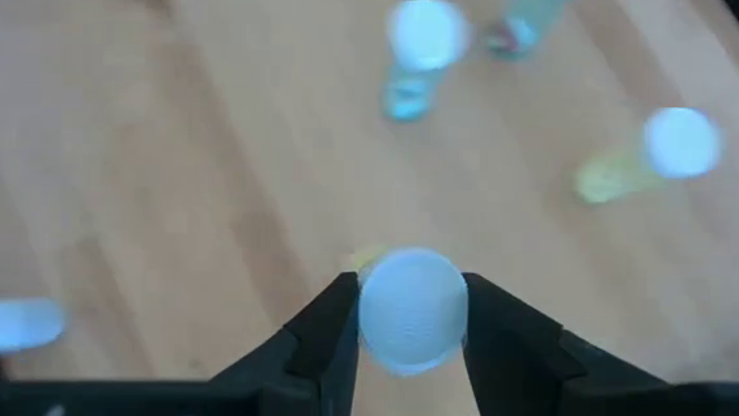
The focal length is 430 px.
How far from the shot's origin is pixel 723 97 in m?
0.392

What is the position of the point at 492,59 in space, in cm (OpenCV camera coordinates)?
(6.5, -7.9, 22.5)

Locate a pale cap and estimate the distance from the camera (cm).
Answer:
(412, 325), 9.0 cm

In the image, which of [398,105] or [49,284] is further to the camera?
[49,284]

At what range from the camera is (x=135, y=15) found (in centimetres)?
37.9

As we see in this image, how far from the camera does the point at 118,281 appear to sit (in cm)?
33.2

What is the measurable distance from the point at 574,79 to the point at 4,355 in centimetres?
43.4

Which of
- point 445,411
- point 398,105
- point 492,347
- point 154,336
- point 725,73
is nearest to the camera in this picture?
point 492,347

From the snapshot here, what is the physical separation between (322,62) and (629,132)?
0.539ft

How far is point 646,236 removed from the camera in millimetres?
209

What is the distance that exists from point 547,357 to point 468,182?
5.99 inches

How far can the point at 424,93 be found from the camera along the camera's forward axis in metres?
0.200

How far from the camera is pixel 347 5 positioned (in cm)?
22.8

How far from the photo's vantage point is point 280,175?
0.356m

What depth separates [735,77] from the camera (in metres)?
0.397

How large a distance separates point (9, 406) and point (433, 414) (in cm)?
18.0

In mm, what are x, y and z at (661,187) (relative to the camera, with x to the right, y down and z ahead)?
(150, -10, 215)

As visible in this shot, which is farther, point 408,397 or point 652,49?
point 652,49
